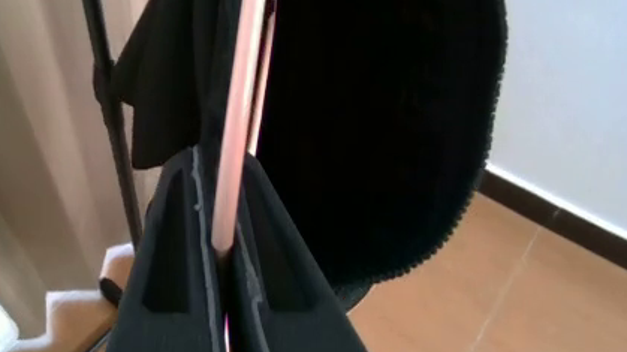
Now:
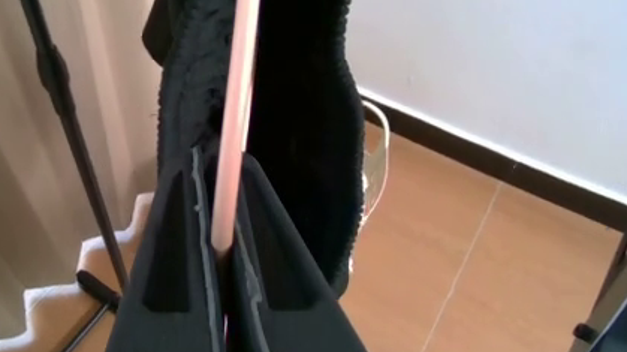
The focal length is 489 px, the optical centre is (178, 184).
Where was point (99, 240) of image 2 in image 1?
[126, 249]
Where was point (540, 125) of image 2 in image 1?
[588, 172]
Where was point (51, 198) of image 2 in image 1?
[83, 204]
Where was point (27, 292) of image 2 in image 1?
[49, 295]
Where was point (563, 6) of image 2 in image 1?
[624, 54]
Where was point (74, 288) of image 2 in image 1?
[95, 294]
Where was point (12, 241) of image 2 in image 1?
[41, 243]
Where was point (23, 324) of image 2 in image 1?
[43, 326]
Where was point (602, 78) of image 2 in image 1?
out of view
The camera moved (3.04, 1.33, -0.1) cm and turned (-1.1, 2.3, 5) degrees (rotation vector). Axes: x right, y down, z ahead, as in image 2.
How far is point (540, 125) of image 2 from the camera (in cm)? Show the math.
Same point in image 1: (588, 172)
Lens distortion: small
Without the rotation = (588, 172) rotated by (1.1, -2.3, -5) degrees = (553, 129)
Disparity in x = 553 - 540 = 13 px
Pixels from centre = 553 - 178 = 375 px
Depth = (focal length * move right - pixels from centre * move ahead) / disparity = (489 * 3.04 - 375 * (-0.1)) / 13 = (1486.56 - (-37.5)) / 13 = 1524.06 / 13 = 117.2 cm
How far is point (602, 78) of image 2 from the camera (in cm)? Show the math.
Same point in image 1: out of view, so can't triangulate
Estimated depth: about 105.1 cm
